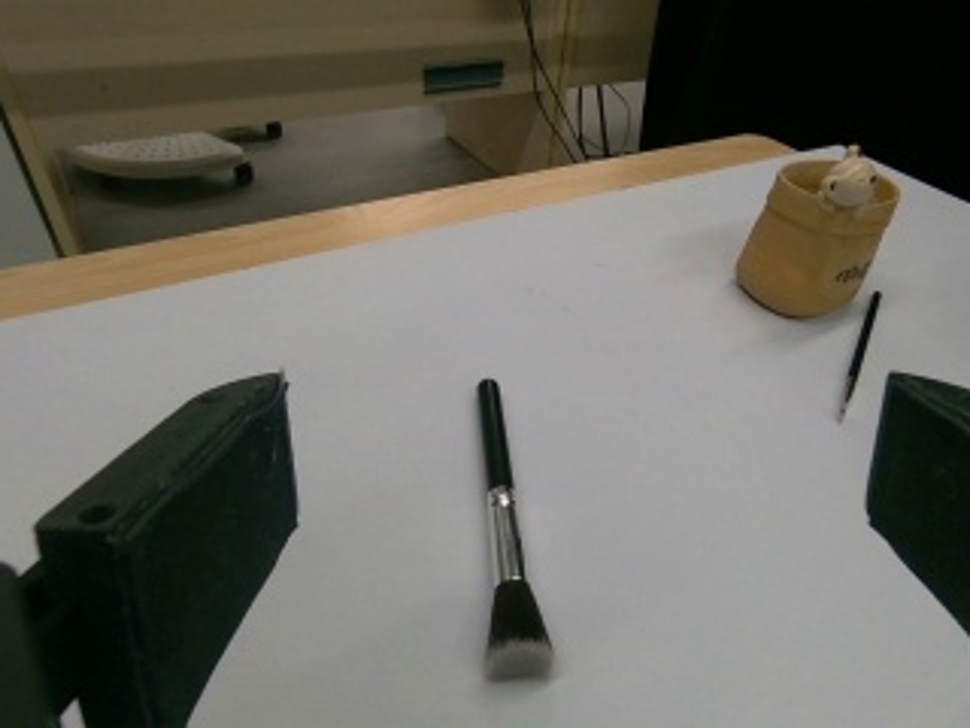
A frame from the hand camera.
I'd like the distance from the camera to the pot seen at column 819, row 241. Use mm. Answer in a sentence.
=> From the viewpoint of this photo, the pot seen at column 819, row 241 is 385 millimetres away.
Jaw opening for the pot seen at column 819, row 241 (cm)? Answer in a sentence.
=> The real width of the pot seen at column 819, row 241 is roughly 7.1 centimetres.
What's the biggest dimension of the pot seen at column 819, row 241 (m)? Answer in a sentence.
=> The longest side of the pot seen at column 819, row 241 is approximately 0.104 metres.
